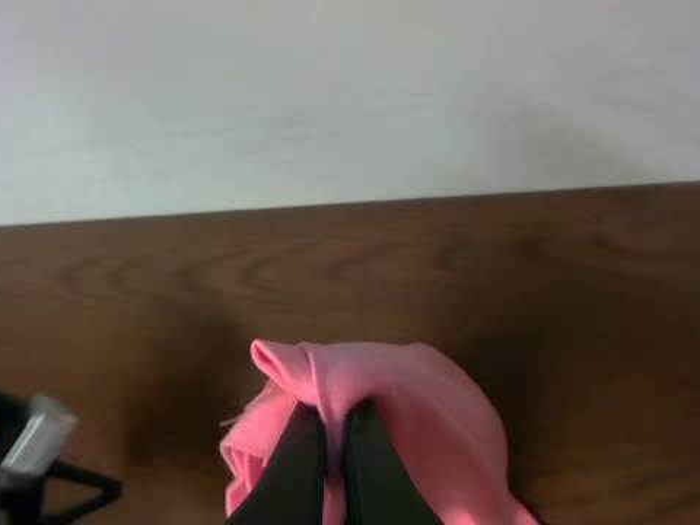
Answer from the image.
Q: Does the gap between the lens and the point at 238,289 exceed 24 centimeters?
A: Yep
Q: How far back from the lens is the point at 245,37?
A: 44.2 centimeters
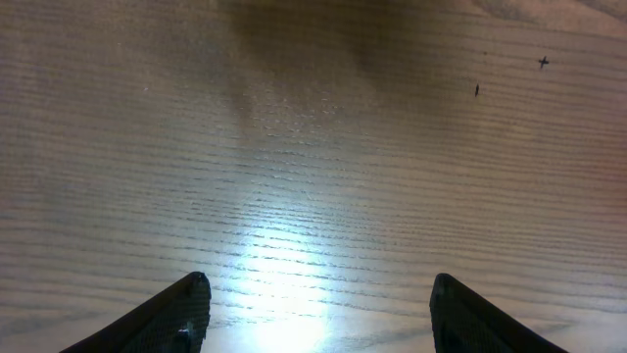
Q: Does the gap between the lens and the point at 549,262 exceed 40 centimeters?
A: Nope
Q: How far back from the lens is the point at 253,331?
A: 19.2 centimeters
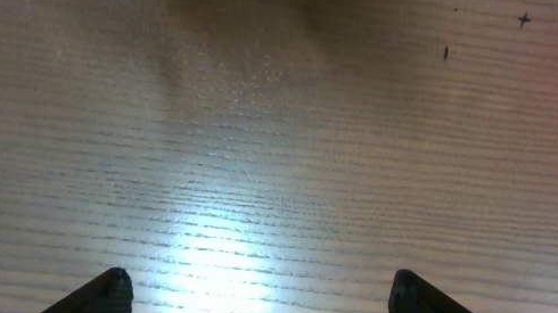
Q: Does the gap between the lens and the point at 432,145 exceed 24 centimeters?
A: Nope
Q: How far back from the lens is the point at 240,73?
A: 15.9 centimeters
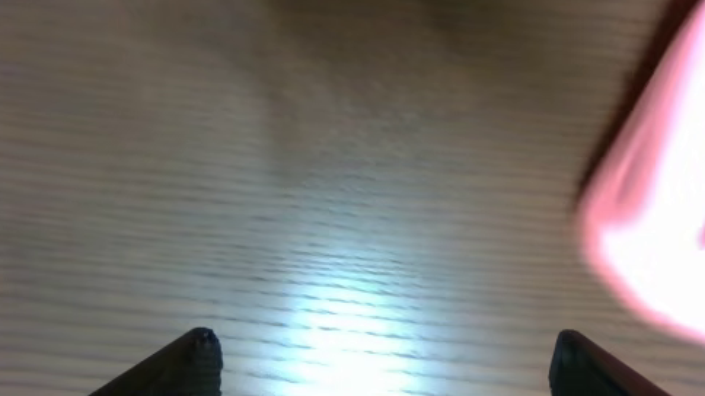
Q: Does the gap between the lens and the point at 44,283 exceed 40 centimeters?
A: Nope
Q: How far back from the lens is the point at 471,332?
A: 18.7 centimeters
